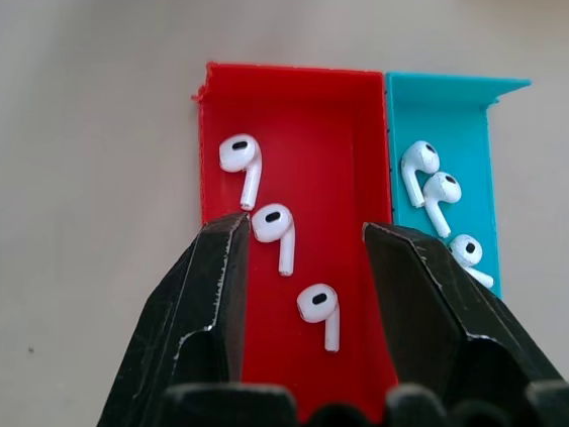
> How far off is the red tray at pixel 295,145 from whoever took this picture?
Seen from the camera, the red tray at pixel 295,145 lies at a depth of 17.5 centimeters.
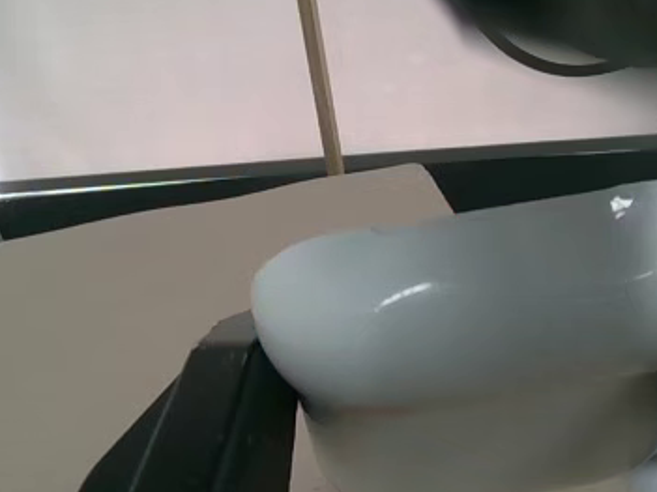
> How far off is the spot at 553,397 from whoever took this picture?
Seen from the camera, the spot at 553,397 lies at a depth of 8.3 centimeters.
